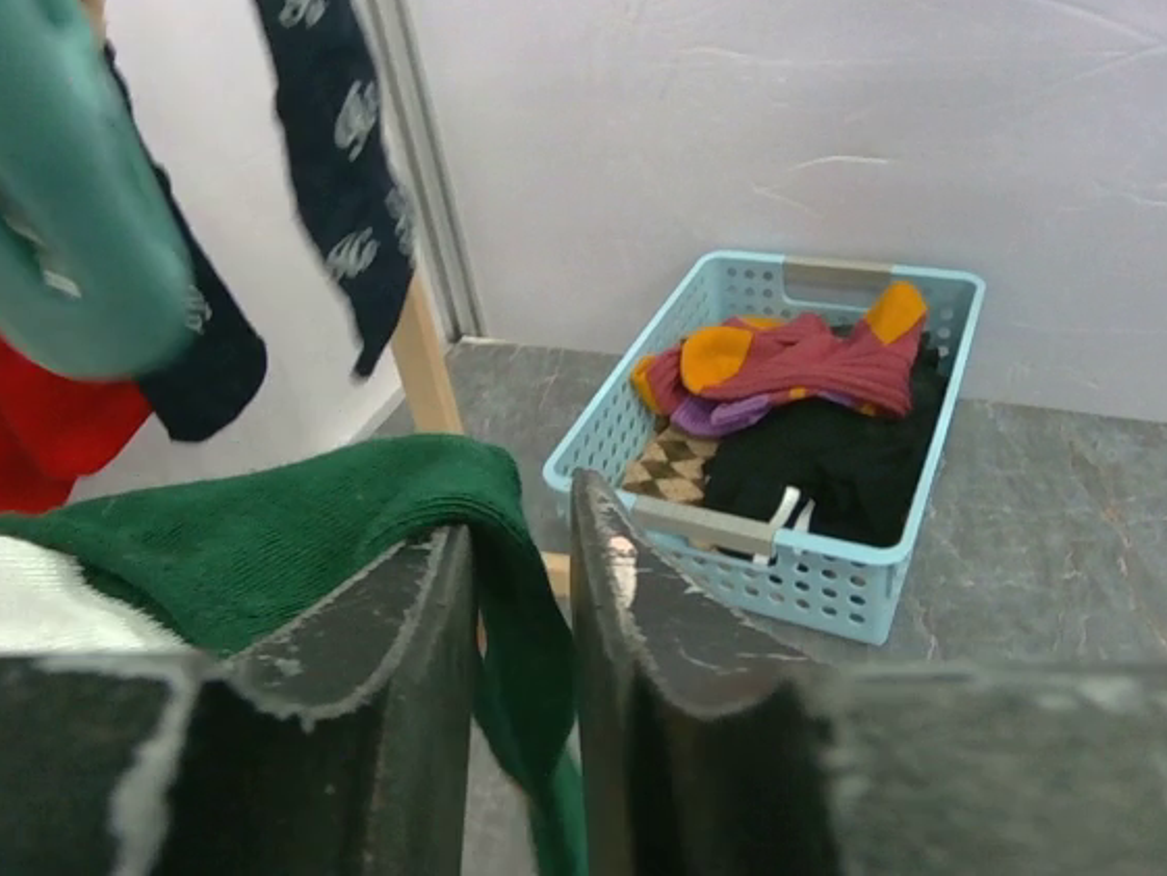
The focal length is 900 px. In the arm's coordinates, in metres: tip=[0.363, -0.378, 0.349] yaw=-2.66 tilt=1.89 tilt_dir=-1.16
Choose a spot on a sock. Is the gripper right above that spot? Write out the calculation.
Sock: at (354, 204)
Spot straight below the gripper: below the image
Offset right in the image ~ -0.072 m
Offset up in the image ~ 0.212 m
Image right, in the arm's axes = (cos(yaw), sin(yaw)) = (cos(-2.66), sin(-2.66)) = (-0.886, -0.463)
Image up, in the arm's axes = (-sin(yaw), cos(yaw)) = (0.463, -0.886)
Move = offset right * image right + offset up * image up = -0.072 * (-0.886, -0.463) + 0.212 * (0.463, -0.886) = (0.162, -0.154) m
Target = tip + move = (0.363, -0.378) + (0.162, -0.154) = (0.525, -0.532) m
Distance to move = sqrt(0.162**2 + (-0.154)**2) = 0.224 m
Lined up (within 0.02 m)? 0.224 >= 0.02, so no
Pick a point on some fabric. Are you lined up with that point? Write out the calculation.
Fabric: at (5, 427)
Spot straight below the gripper: below the image
Offset right in the image ~ -0.257 m
Offset up in the image ~ 0.212 m
Image right, in the arm's axes = (cos(yaw), sin(yaw)) = (cos(-2.66), sin(-2.66)) = (-0.886, -0.463)
Image up, in the arm's axes = (-sin(yaw), cos(yaw)) = (0.463, -0.886)
Move = offset right * image right + offset up * image up = -0.257 * (-0.886, -0.463) + 0.212 * (0.463, -0.886) = (0.326, -0.069) m
Target = tip + move = (0.363, -0.378) + (0.326, -0.069) = (0.689, -0.447) m
Distance to move = sqrt(0.326**2 + (-0.069)**2) = 0.333 m
Lined up (within 0.02 m)? 0.333 >= 0.02, so no
